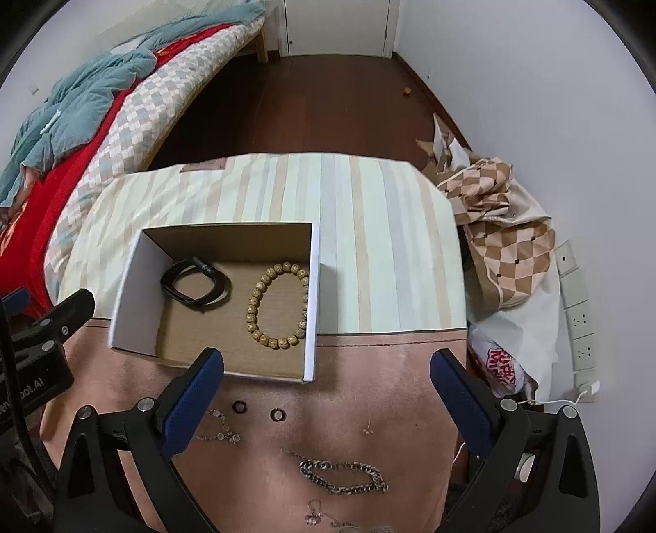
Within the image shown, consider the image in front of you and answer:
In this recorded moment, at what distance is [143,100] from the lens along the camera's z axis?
16.21 inches

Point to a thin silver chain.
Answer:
(220, 429)

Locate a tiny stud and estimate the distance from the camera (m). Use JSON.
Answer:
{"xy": [368, 430], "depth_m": 0.198}

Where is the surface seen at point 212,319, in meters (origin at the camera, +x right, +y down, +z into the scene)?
(-0.114, 0.041, 0.234)

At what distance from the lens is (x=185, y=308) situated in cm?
23.7

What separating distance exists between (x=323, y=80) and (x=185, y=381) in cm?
172.4

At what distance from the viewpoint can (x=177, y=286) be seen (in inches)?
9.66

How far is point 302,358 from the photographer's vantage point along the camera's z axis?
0.220 meters

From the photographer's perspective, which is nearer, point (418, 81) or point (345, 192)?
point (345, 192)

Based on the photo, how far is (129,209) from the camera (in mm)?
289

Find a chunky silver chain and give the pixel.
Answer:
(344, 478)

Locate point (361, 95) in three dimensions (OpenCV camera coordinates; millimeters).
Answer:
(202, -1043, 1152)

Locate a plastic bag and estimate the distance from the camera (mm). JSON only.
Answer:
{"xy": [500, 369], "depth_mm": 460}

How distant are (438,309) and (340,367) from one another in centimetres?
11.5

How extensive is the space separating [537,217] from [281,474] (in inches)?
27.90

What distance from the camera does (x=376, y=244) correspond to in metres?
0.266

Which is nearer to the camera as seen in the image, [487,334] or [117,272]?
[117,272]

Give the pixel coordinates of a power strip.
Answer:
(578,315)

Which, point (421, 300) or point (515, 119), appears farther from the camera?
point (515, 119)

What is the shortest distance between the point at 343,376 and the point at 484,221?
2.017 ft

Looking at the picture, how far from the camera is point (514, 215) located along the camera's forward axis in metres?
0.516

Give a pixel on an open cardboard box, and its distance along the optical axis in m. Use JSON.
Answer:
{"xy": [314, 295], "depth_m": 0.171}

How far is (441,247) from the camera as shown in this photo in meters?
0.262
